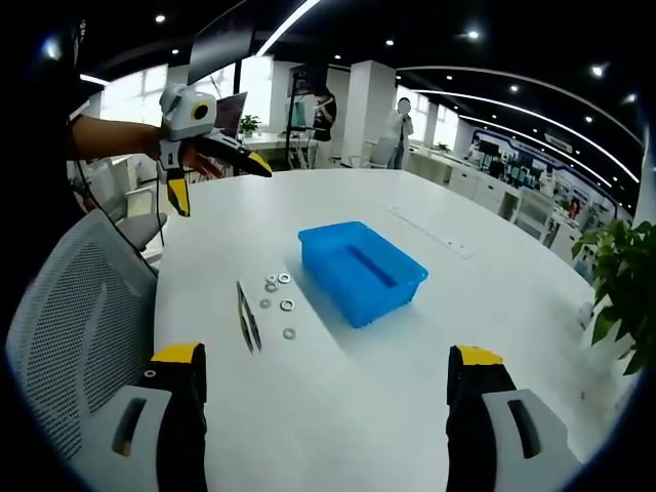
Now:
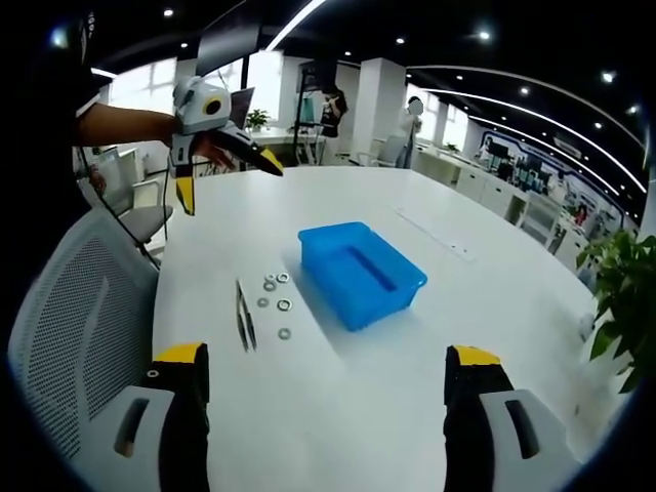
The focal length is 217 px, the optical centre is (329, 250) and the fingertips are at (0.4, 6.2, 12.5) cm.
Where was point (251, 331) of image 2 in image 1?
[255, 333]
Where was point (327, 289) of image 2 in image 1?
[330, 288]
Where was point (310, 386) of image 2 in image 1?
[317, 385]
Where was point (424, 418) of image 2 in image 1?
[426, 413]
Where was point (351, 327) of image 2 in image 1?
[355, 324]
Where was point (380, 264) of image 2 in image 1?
[380, 262]
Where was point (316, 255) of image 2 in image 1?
[316, 255]
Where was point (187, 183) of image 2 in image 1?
[180, 185]
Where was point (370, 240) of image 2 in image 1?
[369, 238]
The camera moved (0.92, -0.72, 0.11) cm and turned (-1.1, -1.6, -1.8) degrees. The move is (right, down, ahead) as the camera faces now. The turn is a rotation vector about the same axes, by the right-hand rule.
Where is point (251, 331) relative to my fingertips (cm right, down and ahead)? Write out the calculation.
In image 1: (255, 333)
Lens distortion: small
Corrected for the turn = (255, 333) rotated by (1.1, 1.6, 1.8) degrees = (260, 325)
Shift in x = 260 - 251 = 9 px, too small to triangulate
Depth by eye: about 23.2 cm
Right of the camera: about -9.3 cm
Down from the camera: about 9.6 cm
Offset = (right, down, depth) - fingertips = (-9.3, 9.6, 23.2) - (0.4, 6.2, 12.5) = (-9.7, 3.4, 10.7) cm
Would closing now pinch that exact spot? no
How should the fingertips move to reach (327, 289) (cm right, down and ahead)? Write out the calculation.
In image 1: (330, 288)
Lens distortion: small
Corrected for the turn = (330, 288) rotated by (1.1, 1.6, 1.8) degrees = (335, 284)
Shift in x = 335 - 327 = 8 px, too small to triangulate
Depth by eye: about 28.2 cm
Right of the camera = (x - centre x) * depth / focal length = (327 - 329) * 28.2 / 217 = -0.3 cm
Down from the camera = (y - centre y) * depth / focal length = (289 - 250) * 28.2 / 217 = 5.1 cm
Offset = (right, down, depth) - fingertips = (-0.3, 5.1, 28.2) - (0.4, 6.2, 12.5) = (-0.7, -1.1, 15.7) cm
Would closing now pinch that exact spot? no
